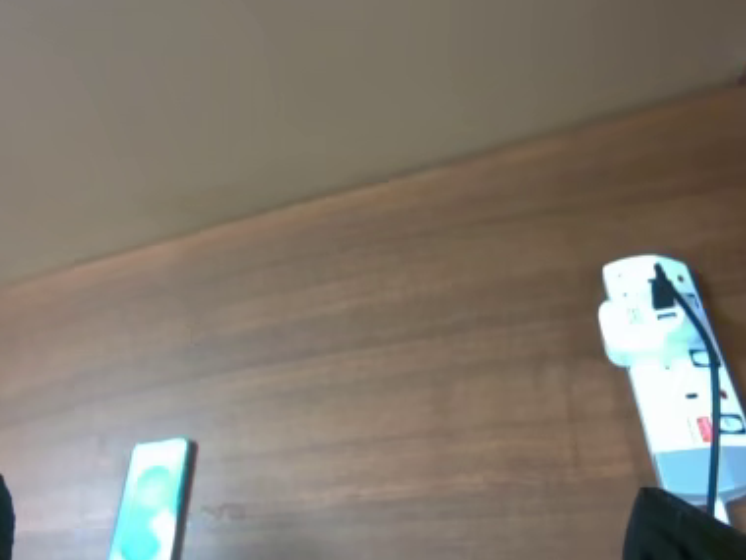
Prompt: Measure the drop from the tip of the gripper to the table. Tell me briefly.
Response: The drop is 41.6 centimetres.

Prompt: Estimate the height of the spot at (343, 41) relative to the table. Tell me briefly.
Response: Its height is 18.4 centimetres.

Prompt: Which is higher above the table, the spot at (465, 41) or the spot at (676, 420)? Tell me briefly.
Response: It's the spot at (465, 41).

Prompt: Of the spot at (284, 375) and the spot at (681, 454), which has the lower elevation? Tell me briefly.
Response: It's the spot at (284, 375).

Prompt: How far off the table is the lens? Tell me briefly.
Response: The camera is at 50.5 centimetres.

